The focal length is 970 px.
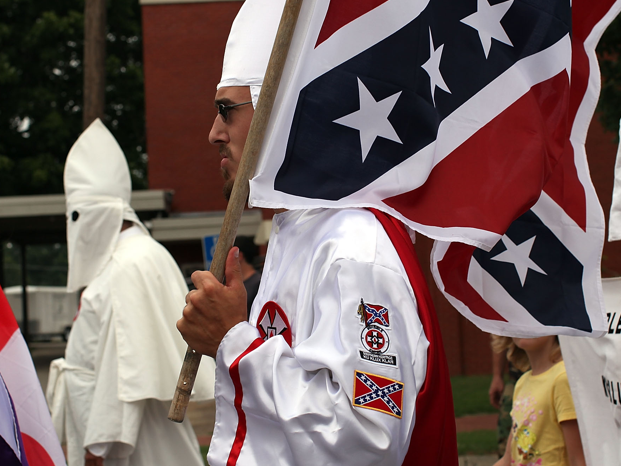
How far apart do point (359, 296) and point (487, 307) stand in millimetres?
723

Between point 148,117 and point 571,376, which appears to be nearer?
point 571,376

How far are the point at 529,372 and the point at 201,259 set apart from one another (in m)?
21.9

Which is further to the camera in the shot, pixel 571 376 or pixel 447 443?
pixel 571 376

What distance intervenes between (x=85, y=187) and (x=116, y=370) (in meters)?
1.35

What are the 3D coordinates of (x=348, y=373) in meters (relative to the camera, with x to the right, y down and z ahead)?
(0.08, 0.29, 2.03)

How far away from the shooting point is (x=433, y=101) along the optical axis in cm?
245

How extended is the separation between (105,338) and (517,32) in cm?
359

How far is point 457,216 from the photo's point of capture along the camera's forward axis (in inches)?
93.1

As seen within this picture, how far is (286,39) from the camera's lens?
7.46ft

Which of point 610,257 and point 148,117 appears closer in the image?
point 610,257

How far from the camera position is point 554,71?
2637 millimetres

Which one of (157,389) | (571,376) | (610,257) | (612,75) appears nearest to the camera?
(571,376)

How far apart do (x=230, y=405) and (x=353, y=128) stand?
0.71m

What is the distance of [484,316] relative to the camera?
269cm

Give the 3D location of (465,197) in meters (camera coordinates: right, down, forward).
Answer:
(0.39, -0.09, 2.40)

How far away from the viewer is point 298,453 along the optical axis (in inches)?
79.8

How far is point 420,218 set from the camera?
2340 millimetres

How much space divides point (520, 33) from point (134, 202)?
1850 centimetres

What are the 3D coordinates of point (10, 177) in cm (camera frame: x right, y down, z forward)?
(-801, -147, 2584)

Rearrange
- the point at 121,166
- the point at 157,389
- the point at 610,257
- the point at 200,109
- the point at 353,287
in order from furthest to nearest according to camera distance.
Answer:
1. the point at 200,109
2. the point at 610,257
3. the point at 121,166
4. the point at 157,389
5. the point at 353,287

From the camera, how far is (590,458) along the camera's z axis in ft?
13.0

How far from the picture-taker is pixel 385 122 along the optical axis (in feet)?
7.67
